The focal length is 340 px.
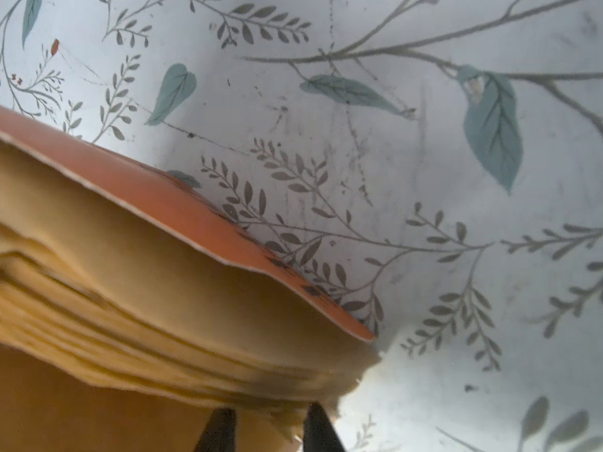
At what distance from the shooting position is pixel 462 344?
0.117 m

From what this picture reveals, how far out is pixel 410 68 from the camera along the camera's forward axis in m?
0.124

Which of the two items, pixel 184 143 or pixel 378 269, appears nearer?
pixel 378 269

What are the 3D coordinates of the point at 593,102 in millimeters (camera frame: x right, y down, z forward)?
(84, -34, 108)

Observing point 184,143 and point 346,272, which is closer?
point 346,272

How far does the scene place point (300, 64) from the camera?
136 millimetres

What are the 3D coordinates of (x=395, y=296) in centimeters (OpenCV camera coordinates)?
(3.2, 2.3, 12.3)

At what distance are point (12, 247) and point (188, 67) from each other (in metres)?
0.120

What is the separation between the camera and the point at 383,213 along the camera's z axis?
12.5 centimetres

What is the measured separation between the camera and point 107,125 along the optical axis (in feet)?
0.546

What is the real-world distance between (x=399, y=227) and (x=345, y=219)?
0.75 inches

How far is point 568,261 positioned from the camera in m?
0.109

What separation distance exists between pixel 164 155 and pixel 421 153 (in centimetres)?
11.0

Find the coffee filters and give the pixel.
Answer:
(62, 267)

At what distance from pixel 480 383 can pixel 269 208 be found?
3.58 inches

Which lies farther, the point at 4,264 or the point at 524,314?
the point at 524,314

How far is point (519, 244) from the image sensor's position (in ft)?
0.371

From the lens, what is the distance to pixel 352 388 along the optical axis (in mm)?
124
